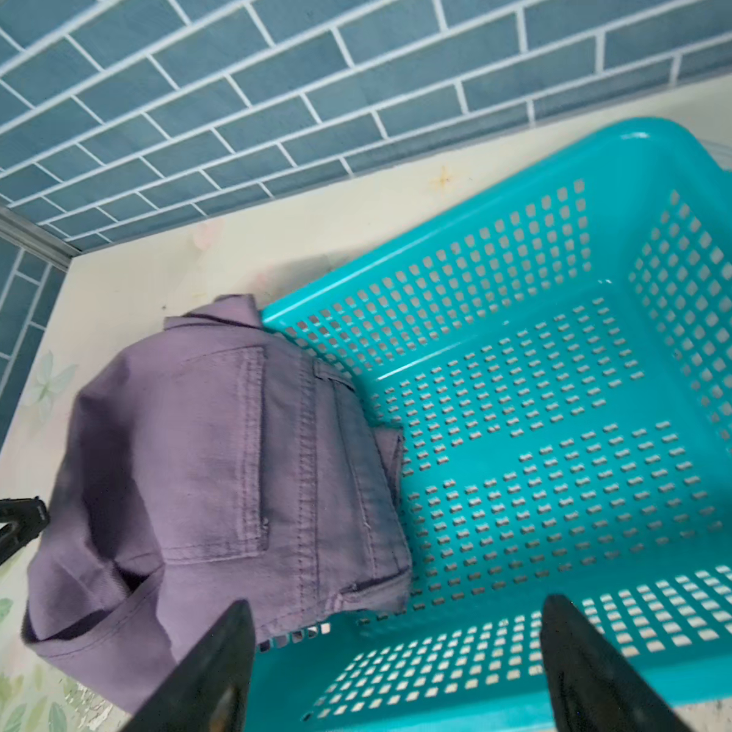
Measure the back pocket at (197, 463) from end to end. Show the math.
Physical size ≈ 12.2 cm
Endpoints: (196, 358), (199, 562)
Size in pixels = √((199 - 196)² + (562 - 358)²) = 204 px
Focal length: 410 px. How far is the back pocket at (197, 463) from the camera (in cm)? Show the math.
Depth = focal length · physical size / size in pixels = 410 · 12.2 / 204 = 24.5 cm
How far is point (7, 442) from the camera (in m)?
0.60
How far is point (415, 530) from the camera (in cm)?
31.4
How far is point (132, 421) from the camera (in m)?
0.29
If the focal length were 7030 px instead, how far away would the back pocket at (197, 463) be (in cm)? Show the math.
Depth = focal length · physical size / size in pixels = 7030 · 12.2 / 204 = 420.4 cm
